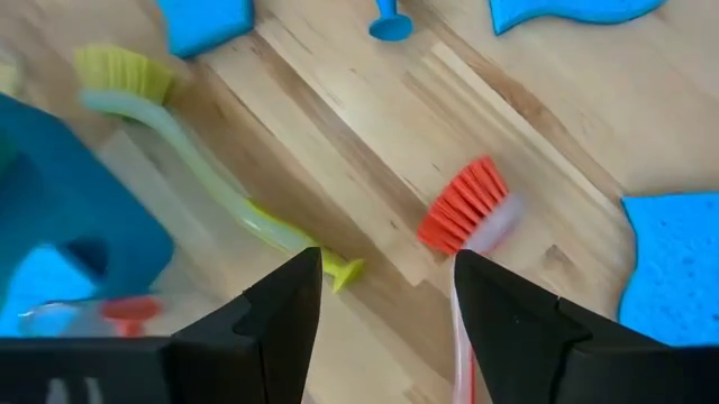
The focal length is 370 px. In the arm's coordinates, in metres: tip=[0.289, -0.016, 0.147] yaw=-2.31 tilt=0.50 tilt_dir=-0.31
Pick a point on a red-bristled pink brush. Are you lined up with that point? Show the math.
Red-bristled pink brush: pixel (466, 211)
Spot straight below the gripper: (425, 254)
Offset right in the picture ≈ 0.027 m
Offset up in the picture ≈ 0.026 m
Picture right, in the arm's axes = (cos(yaw), sin(yaw)) = (cos(-2.31), sin(-2.31)) = (-0.674, -0.739)
Picture up, in the arm's axes = (-sin(yaw), cos(yaw)) = (0.739, -0.674)
Move = offset right × picture right + offset up × picture up = 0.027 × (-0.674, -0.739) + 0.026 × (0.739, -0.674) = (0.001, -0.037) m
New position = tip + move = (0.289, -0.016) + (0.001, -0.037) = (0.290, -0.053) m
Length of the move = √(0.001² + (-0.037)²) = 0.037 m
Lined up (within 0.02 m)? 0.037 ≥ 0.02, so no
